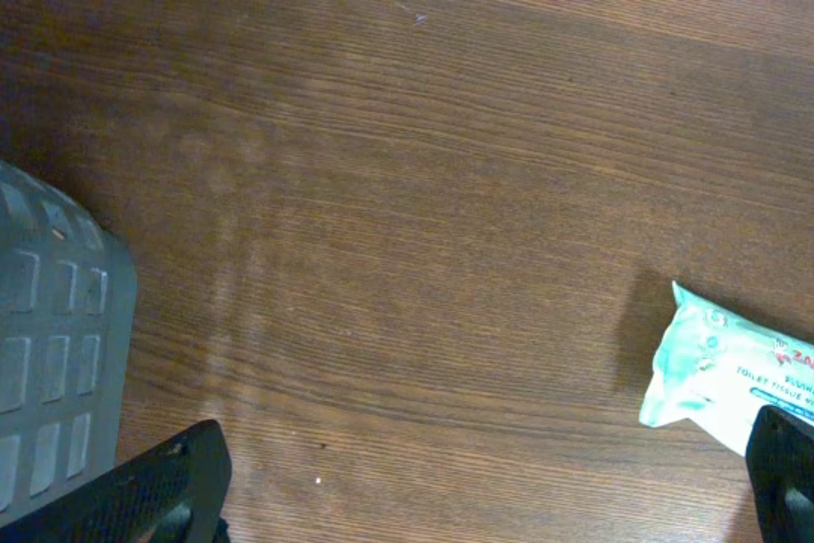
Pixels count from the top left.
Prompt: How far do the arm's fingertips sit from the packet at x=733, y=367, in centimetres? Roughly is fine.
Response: 22 centimetres

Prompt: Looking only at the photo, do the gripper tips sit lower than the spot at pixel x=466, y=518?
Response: no

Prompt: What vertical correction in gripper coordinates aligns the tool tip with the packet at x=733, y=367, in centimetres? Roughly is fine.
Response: 9 centimetres down

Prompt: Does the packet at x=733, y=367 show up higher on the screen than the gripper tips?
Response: yes

